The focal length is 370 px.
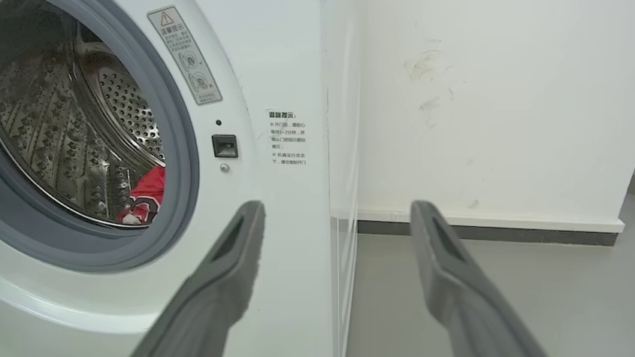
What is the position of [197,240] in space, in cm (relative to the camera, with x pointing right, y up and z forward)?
(-13.2, -6.7, 40.8)

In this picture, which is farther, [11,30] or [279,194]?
[11,30]

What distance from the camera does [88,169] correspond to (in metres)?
0.570

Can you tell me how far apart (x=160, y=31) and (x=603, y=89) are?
905 mm

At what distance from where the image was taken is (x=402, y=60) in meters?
0.852

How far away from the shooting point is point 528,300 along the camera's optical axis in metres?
0.795

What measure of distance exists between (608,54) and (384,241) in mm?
673

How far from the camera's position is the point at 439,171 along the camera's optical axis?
946 millimetres

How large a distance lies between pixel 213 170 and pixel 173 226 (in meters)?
0.089

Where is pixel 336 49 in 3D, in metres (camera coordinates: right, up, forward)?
(0.016, 0.114, 0.331)

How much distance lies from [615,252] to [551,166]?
0.312 m

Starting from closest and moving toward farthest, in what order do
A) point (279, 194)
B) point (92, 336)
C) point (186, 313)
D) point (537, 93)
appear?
point (186, 313), point (279, 194), point (92, 336), point (537, 93)

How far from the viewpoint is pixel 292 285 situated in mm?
388

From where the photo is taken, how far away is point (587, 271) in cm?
86.7

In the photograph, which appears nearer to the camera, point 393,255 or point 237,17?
point 237,17

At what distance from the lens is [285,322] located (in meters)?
0.414

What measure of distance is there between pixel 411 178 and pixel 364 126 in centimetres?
18.7

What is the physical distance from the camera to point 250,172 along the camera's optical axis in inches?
14.02

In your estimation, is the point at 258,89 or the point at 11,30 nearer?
the point at 258,89

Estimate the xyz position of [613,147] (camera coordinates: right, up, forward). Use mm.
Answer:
(697, 74, 837)

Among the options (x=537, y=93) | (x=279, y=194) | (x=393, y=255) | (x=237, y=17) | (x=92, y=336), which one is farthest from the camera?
(x=393, y=255)

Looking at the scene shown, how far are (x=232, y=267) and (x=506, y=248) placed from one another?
1037 mm

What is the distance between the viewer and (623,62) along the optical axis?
0.761 m
